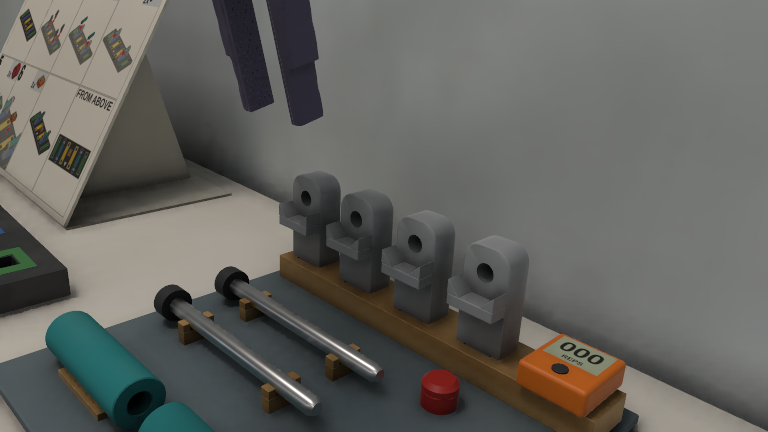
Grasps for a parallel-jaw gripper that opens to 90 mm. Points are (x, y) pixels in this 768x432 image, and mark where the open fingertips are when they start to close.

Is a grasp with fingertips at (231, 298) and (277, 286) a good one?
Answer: No

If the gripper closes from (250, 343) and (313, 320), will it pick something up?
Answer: Yes

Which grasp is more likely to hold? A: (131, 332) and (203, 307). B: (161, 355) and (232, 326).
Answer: B

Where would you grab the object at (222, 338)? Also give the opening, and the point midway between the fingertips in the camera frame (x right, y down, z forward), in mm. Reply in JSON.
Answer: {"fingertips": [[192, 380], [274, 351]], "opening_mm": 59, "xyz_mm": [-97, 98, 423]}

